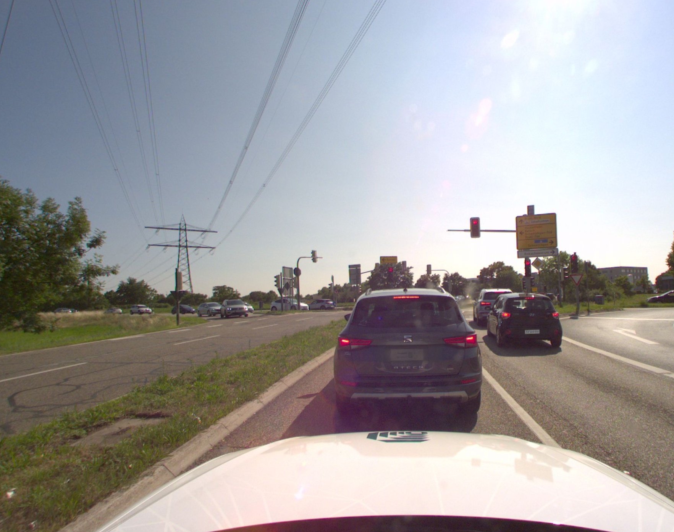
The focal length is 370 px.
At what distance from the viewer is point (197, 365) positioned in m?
8.56

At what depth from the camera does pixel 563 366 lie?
6.61 metres

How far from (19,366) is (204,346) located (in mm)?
3895

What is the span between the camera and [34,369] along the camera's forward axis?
9009 mm

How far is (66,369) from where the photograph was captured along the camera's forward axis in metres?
8.74

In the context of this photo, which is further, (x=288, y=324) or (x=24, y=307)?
(x=288, y=324)

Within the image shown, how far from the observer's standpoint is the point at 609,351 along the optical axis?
26.1 feet

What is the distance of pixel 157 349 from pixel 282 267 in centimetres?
2413

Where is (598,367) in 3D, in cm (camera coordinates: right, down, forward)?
(517, 196, 648)

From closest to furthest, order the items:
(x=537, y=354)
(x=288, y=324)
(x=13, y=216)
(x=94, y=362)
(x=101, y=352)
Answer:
(x=537, y=354)
(x=94, y=362)
(x=101, y=352)
(x=13, y=216)
(x=288, y=324)

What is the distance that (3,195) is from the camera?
13.2 metres

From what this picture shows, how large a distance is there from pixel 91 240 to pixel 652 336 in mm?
19658

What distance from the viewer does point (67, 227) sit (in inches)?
587

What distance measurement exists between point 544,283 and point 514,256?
154ft

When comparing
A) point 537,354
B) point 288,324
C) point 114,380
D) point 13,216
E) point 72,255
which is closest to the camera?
point 114,380

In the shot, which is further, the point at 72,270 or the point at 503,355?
the point at 72,270

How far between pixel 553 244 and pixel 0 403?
24810 mm

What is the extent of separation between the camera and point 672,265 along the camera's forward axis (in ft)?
116

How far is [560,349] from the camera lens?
8.56 meters

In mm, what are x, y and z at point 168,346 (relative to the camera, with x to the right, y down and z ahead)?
(-5066, 2520, 12323)

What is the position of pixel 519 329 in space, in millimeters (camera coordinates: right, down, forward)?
(4894, 1656, 9133)

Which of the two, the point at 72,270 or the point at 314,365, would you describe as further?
the point at 72,270

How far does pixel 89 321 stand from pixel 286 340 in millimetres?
47522
